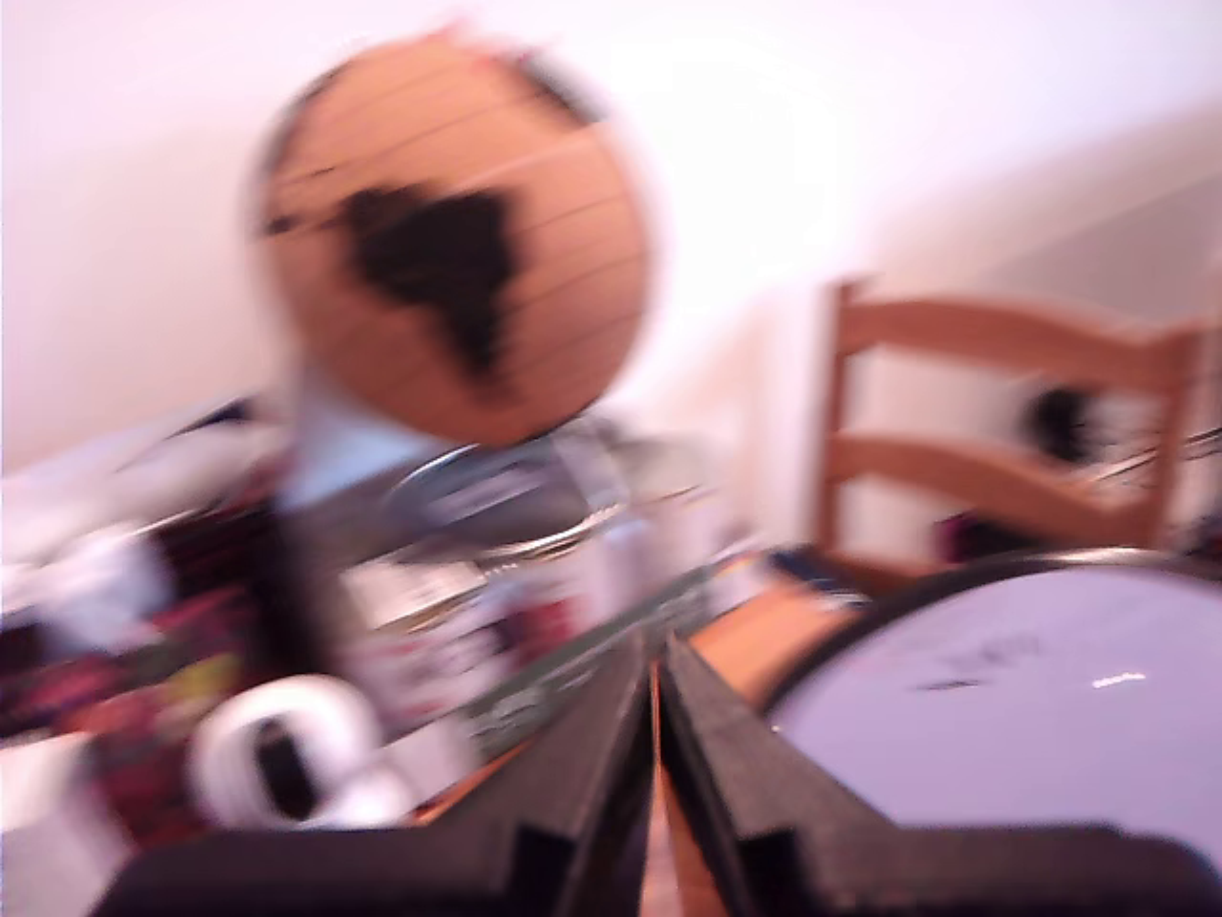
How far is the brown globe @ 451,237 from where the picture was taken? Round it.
45 cm
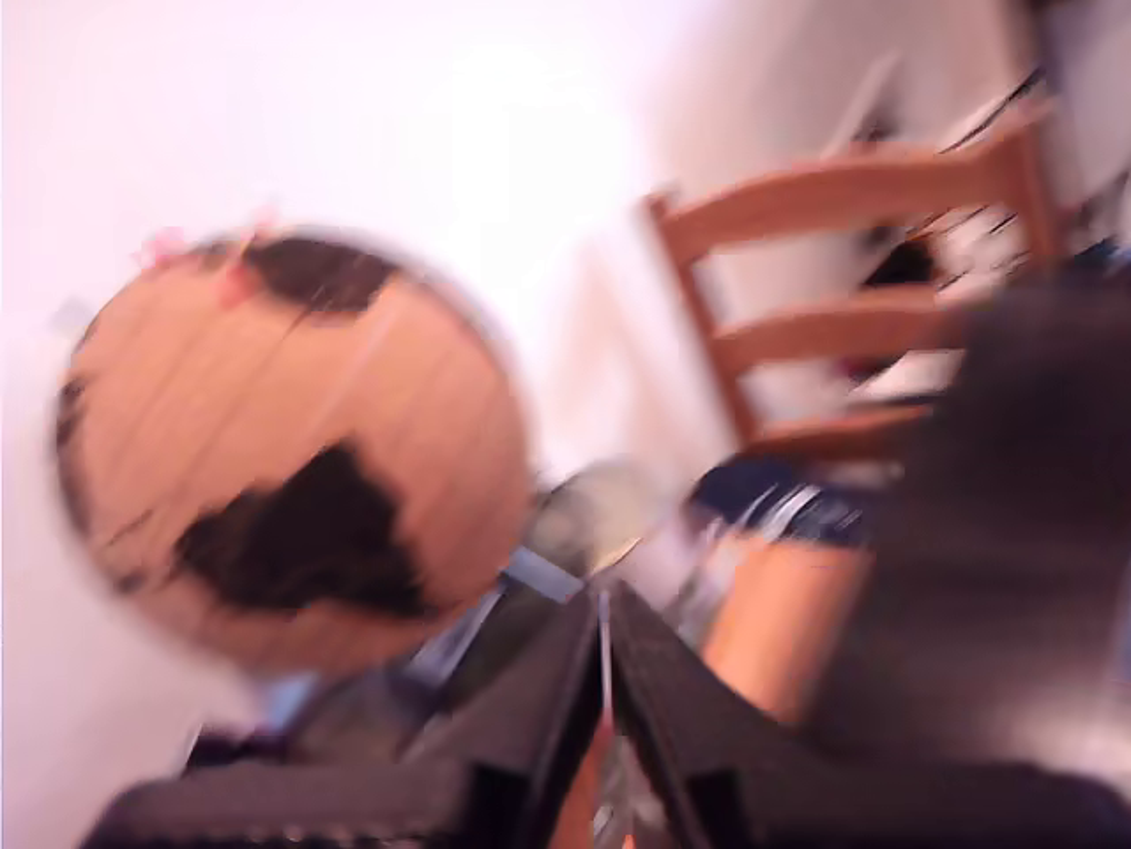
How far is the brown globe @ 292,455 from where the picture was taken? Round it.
35 cm
